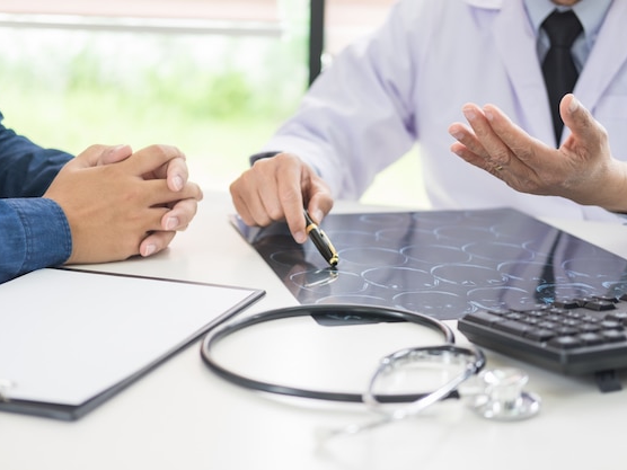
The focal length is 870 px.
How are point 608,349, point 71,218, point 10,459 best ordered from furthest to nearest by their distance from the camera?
point 71,218 → point 608,349 → point 10,459

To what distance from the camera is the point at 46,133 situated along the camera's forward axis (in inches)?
261

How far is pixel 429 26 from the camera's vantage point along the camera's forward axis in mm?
1845

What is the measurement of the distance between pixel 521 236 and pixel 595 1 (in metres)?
0.69

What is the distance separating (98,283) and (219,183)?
18.2ft

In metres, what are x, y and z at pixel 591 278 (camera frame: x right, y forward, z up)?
(0.31, 0.98, -0.05)

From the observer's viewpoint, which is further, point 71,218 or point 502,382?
point 71,218

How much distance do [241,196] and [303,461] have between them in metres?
0.72

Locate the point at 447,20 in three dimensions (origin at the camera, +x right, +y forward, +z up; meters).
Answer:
(0.28, 1.83, 0.45)

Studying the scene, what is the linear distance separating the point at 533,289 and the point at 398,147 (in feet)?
3.24

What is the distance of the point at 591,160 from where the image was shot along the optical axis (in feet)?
3.58

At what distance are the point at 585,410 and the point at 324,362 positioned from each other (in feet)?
0.67

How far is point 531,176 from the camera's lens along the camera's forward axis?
3.59 ft

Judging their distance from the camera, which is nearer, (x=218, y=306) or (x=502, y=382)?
(x=502, y=382)

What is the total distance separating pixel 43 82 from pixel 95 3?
2.99 meters

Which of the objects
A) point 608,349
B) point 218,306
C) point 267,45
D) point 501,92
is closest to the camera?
point 608,349

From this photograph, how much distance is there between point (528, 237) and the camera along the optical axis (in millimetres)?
1208

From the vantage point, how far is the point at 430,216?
1.33m

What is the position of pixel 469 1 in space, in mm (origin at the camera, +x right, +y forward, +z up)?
(324, 1802, 484)

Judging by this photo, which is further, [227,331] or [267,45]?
[267,45]

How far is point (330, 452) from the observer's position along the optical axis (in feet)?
1.80

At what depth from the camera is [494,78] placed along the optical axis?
5.81 ft

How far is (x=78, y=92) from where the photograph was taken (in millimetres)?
6537
